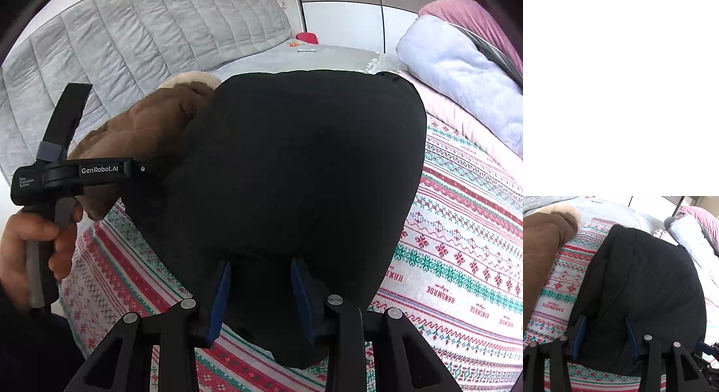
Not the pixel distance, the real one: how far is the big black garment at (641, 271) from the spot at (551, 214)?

21.9 centimetres

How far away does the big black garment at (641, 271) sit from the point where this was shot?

14.7 centimetres

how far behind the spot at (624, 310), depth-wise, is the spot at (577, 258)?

9.4 centimetres

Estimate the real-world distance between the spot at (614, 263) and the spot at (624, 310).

6.6 centimetres

